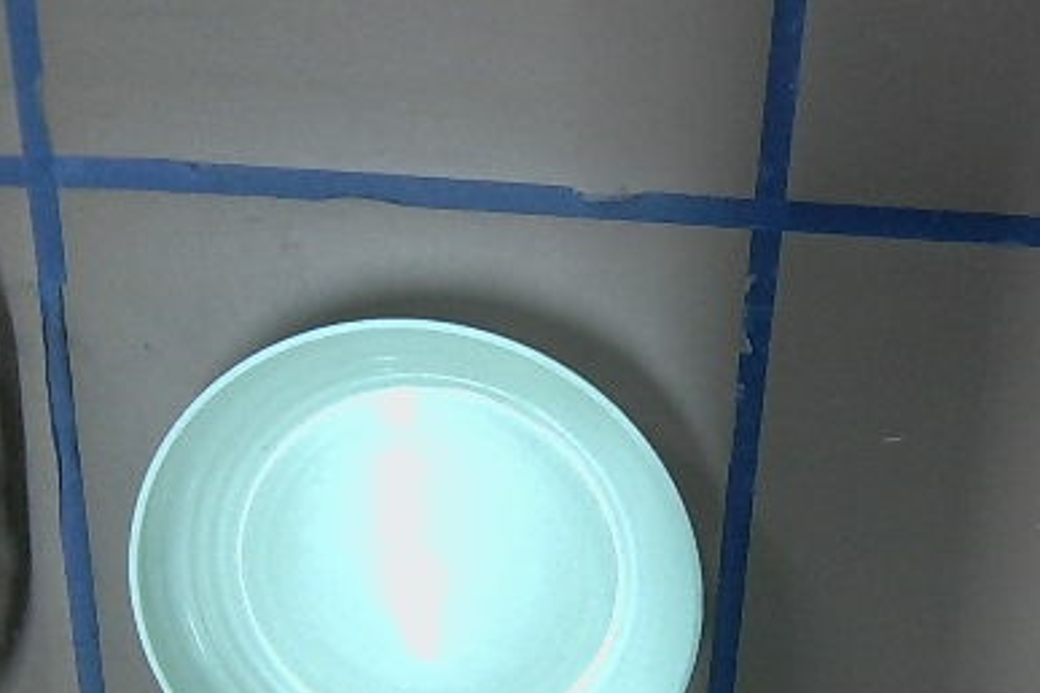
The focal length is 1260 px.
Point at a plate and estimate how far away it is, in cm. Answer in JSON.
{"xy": [415, 557], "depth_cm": 44.5}
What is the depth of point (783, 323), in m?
0.419
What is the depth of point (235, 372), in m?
0.403
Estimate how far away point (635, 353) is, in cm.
42.4
